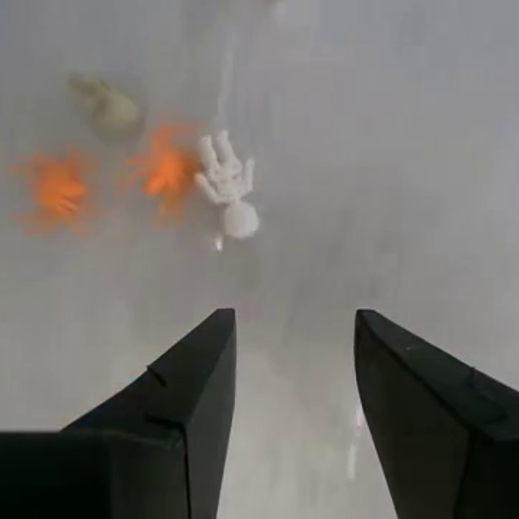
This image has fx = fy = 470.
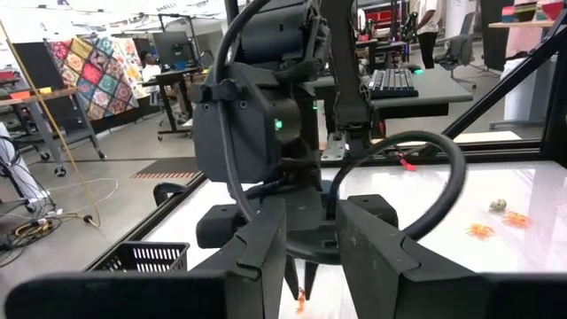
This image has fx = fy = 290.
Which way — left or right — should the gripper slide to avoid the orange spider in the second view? Left
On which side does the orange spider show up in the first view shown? Left
